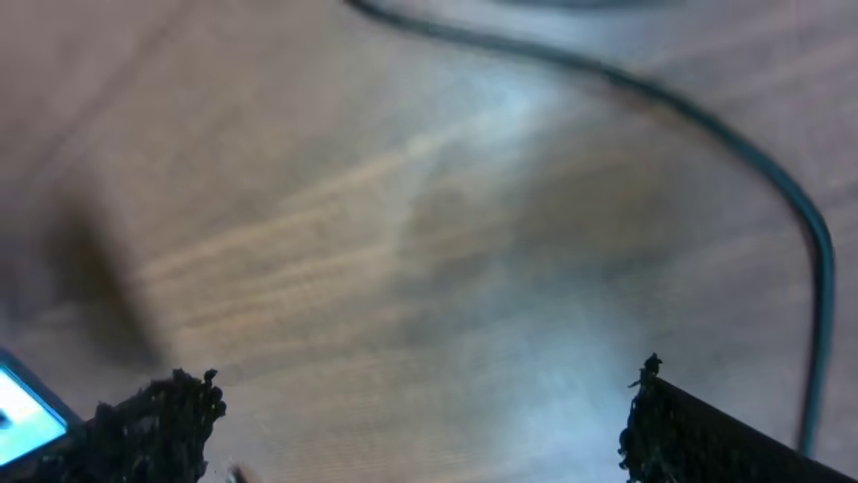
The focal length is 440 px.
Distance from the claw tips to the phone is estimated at 221 millimeters.
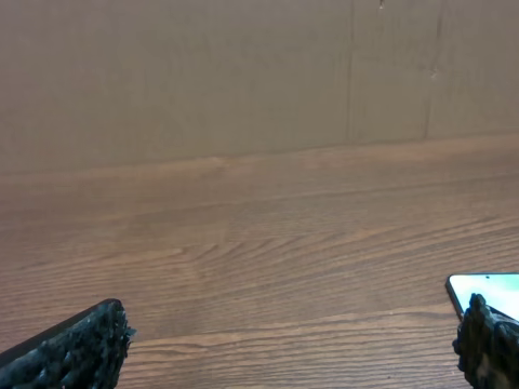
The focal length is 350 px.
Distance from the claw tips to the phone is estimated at 288 millimeters.
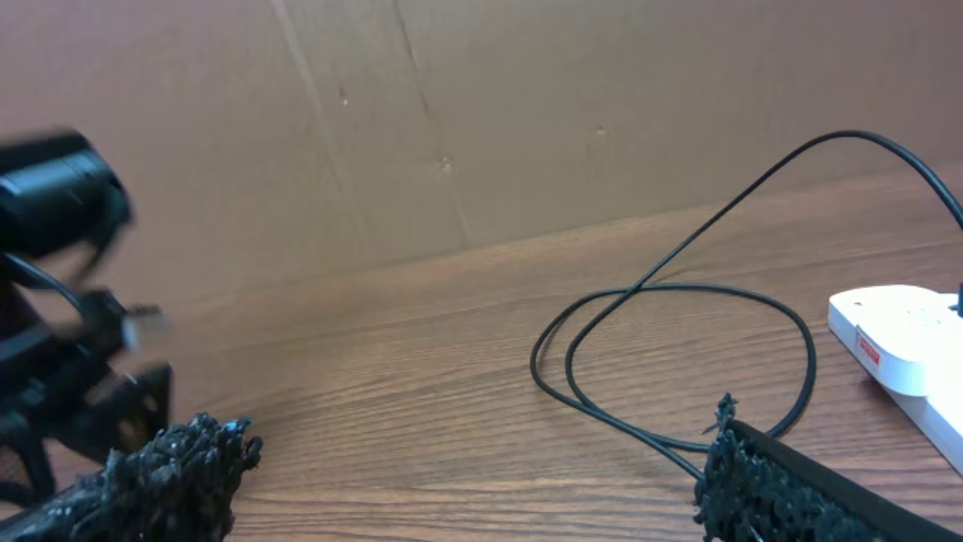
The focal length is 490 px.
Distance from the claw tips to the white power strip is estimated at 315 millimeters.
